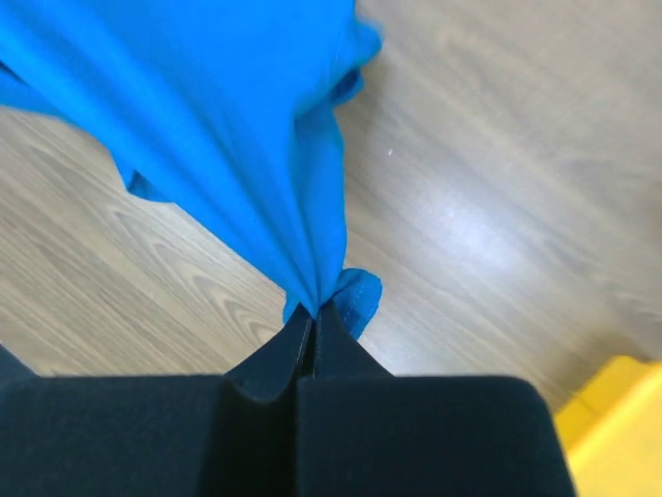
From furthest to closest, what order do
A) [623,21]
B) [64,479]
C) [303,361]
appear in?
1. [623,21]
2. [303,361]
3. [64,479]

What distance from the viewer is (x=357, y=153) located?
1.069ft

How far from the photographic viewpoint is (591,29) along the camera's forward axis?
11.54 inches

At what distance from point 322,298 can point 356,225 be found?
20.2 centimetres

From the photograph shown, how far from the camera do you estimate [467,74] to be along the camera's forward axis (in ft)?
1.008

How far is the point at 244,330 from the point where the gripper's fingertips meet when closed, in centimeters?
22.8

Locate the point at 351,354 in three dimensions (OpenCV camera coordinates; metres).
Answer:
(0.004, 0.023, 0.092)

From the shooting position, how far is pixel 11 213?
0.368 meters

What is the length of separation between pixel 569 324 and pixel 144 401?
36.2 cm

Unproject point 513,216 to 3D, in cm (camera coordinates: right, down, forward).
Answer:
(14.1, -2.7, 31.9)

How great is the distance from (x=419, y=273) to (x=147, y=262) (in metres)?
0.236

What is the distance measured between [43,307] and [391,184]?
338 millimetres

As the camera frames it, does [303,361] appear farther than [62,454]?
Yes

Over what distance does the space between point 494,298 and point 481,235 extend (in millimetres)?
53

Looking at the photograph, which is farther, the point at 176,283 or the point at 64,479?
the point at 176,283

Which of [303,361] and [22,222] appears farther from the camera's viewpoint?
[22,222]

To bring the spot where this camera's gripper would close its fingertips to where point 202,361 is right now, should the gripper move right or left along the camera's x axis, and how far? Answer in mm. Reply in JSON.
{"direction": "left", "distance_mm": 113}

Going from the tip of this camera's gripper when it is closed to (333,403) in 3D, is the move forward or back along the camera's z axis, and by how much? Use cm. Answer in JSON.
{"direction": "back", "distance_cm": 11.6}

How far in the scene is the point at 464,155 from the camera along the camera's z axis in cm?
31.7

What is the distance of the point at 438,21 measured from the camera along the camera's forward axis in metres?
0.304

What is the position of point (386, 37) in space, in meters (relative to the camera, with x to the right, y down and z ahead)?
(0.041, -0.163, 0.310)

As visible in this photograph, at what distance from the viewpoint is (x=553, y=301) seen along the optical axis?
0.326 m

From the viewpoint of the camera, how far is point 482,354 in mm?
339

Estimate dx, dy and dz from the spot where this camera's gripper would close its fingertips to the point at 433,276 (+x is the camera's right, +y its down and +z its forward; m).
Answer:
(0.087, 0.001, 0.184)

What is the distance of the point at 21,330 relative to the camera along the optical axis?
385mm

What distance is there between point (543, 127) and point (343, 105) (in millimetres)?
153

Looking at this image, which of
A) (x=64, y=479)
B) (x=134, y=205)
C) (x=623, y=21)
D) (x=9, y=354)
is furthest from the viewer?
(x=9, y=354)
